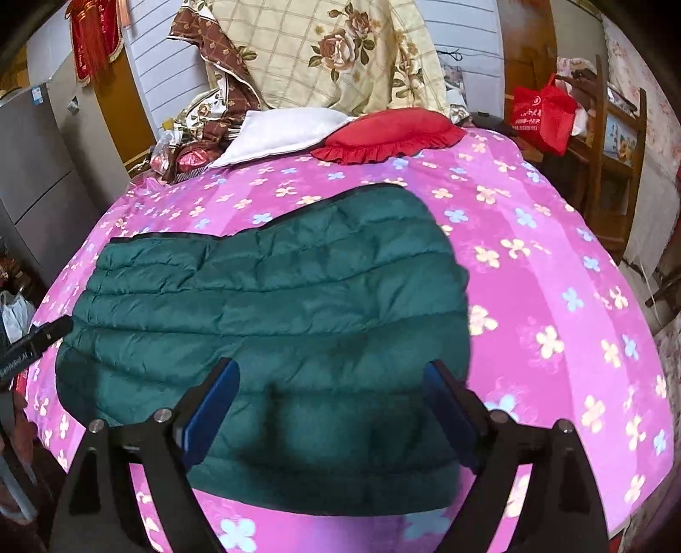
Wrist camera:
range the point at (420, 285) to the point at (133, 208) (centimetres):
94.1
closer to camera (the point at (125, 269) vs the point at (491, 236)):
point at (125, 269)
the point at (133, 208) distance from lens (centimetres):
68.2
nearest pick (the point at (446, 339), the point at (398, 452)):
point at (398, 452)
